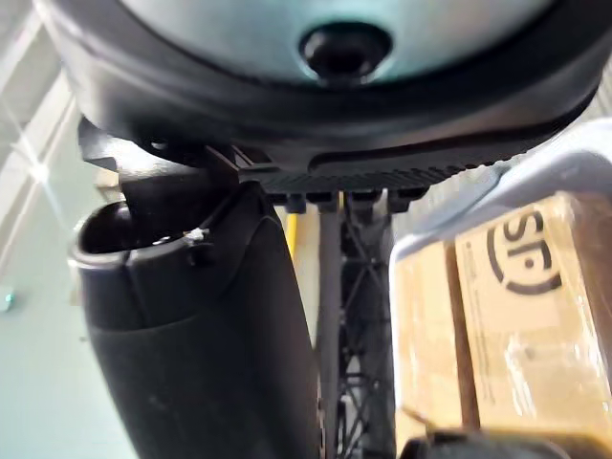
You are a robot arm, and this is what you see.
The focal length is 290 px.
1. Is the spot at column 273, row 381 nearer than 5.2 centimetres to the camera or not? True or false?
false
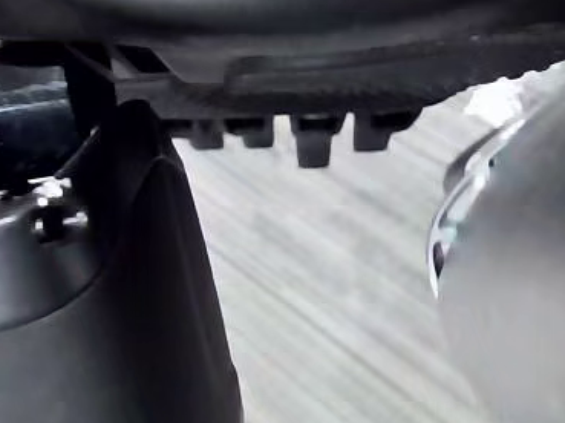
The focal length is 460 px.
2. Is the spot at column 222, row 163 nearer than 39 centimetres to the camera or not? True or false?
false
